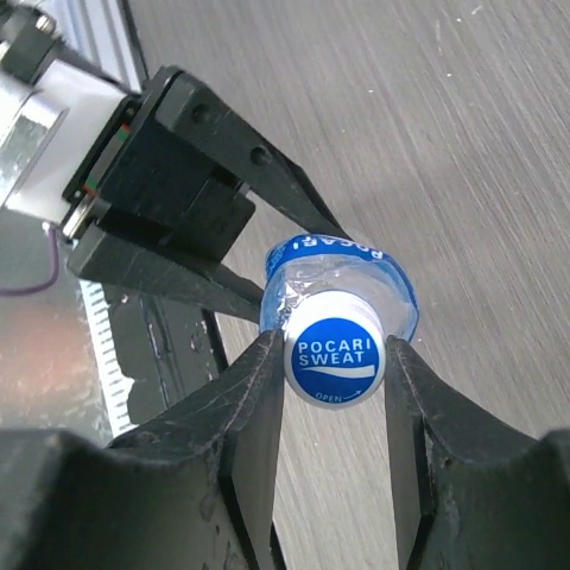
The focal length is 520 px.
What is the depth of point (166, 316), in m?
0.50
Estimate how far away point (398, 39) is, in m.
0.49
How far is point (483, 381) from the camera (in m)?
0.41
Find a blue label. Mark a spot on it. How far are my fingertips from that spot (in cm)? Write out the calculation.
Where the fingertips would meet: at (334, 344), depth ≈ 14.9 cm
Blue label: at (336, 353), depth ≈ 13.9 cm
Forward = object depth − fingertip depth = 13.9 − 14.9 = -1.0 cm
Right of the fingertips ≈ 0.1 cm
Down from the fingertips ≈ 0.1 cm
Total distance = √(forward² + right² + down²) = √((-1.0)² + 0.1² + 0.1²) = 1.0 cm
